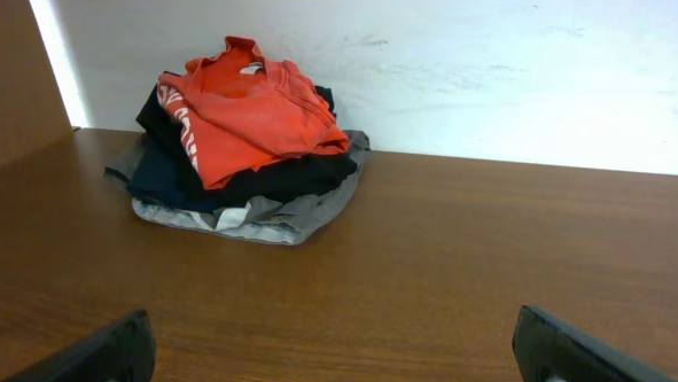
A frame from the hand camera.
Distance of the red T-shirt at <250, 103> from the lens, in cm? ~40.2 centimeters
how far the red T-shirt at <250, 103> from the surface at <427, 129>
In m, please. ~0.312 meters
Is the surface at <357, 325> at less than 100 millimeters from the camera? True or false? false
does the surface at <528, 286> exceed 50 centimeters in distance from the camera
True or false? false
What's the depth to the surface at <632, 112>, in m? ~0.548 meters
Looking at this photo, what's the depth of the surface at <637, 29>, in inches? ~19.7 inches
